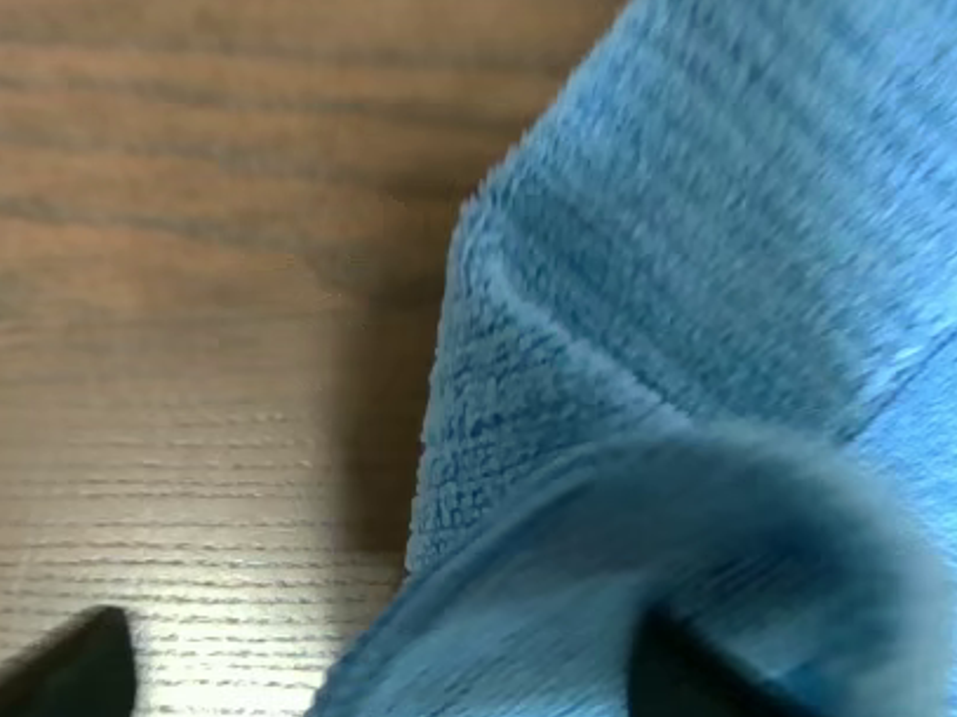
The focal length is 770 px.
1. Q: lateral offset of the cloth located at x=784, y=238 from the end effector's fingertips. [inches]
right by 2.9 inches
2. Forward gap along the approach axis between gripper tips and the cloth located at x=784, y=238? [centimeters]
approx. 6.0 centimeters
